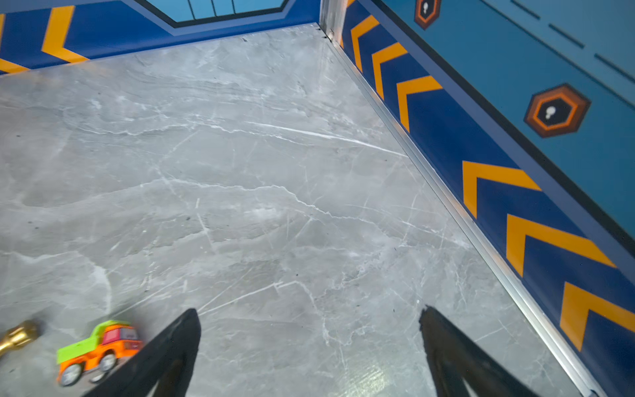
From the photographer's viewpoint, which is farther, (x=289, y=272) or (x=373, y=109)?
(x=373, y=109)

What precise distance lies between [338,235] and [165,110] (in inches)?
11.46

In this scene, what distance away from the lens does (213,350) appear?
195mm

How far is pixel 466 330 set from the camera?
0.704 feet

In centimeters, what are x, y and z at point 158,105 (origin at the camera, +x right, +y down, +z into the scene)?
(-21.9, -11.7, 31.9)

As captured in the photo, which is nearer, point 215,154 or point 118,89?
point 215,154

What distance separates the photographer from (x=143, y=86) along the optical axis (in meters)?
0.336

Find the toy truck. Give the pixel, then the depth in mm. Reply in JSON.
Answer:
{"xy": [98, 345], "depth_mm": 169}

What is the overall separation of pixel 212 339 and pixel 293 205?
0.143 meters

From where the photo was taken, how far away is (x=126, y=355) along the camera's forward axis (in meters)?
0.167

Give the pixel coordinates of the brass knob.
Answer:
(17, 338)

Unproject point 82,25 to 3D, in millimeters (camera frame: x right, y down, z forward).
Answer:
(-357, -245, 347)

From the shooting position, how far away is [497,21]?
0.230 m

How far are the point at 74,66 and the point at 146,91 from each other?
130 millimetres

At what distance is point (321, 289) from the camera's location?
22.3 cm

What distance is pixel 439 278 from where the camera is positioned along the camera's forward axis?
0.235m

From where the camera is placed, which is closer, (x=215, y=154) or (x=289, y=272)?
(x=289, y=272)

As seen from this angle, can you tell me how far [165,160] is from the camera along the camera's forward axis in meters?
0.279

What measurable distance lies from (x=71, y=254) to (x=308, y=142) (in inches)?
11.01
